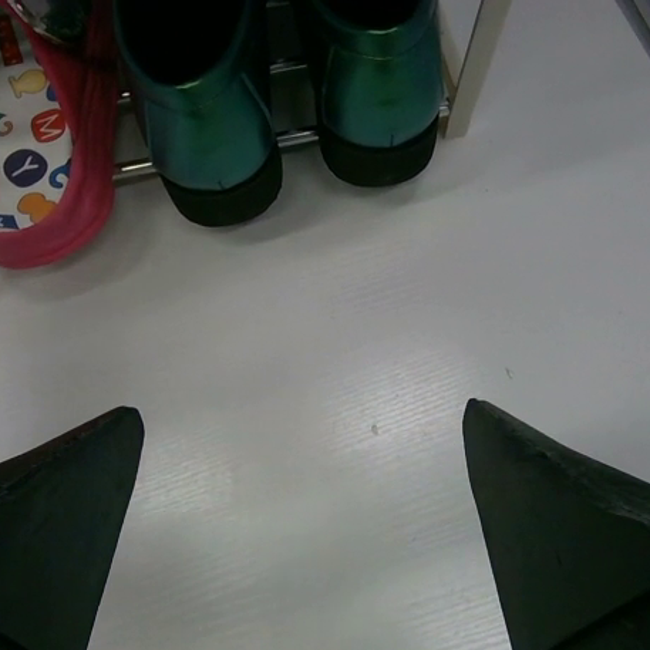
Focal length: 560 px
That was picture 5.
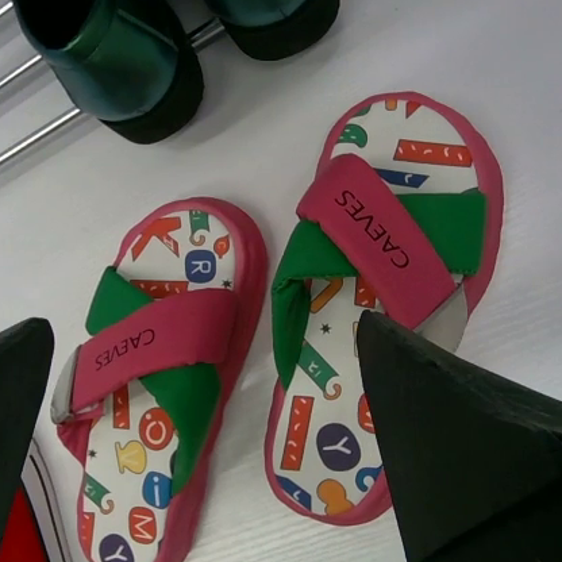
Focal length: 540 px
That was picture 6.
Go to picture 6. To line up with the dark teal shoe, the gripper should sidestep left.
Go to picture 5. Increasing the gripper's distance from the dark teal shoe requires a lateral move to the right.
